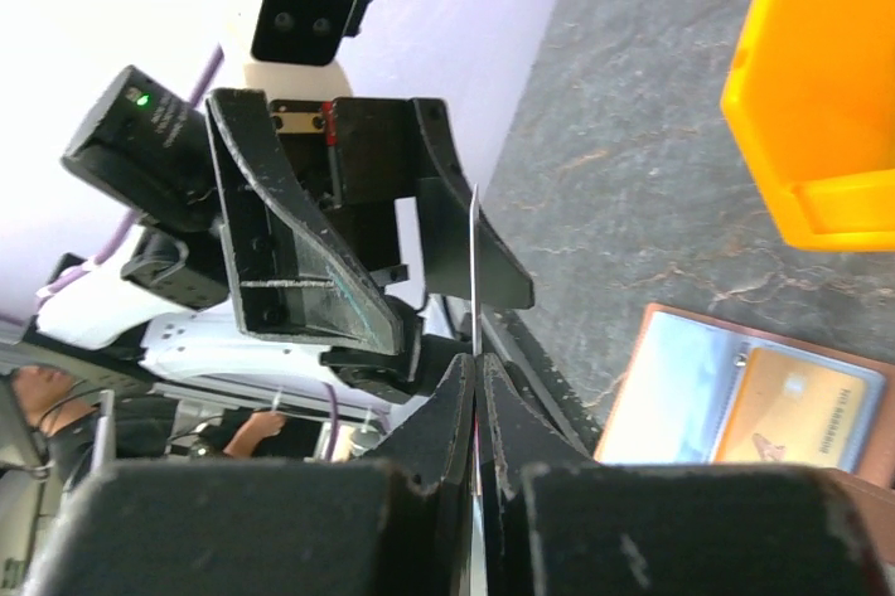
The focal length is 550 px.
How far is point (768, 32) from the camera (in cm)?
19.0
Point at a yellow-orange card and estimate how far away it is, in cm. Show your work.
Location: (797, 403)
Opposite edges: (734, 401), (847, 439)
Span in the image = √((847 − 734)² + (439 − 401)²) = 119 px
Real span ≈ 5.0 cm
Depth = focal length × real span ÷ span in the image = 550 × 5.0 ÷ 119 = 23.1 cm
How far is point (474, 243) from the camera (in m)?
0.254
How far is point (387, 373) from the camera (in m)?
0.480
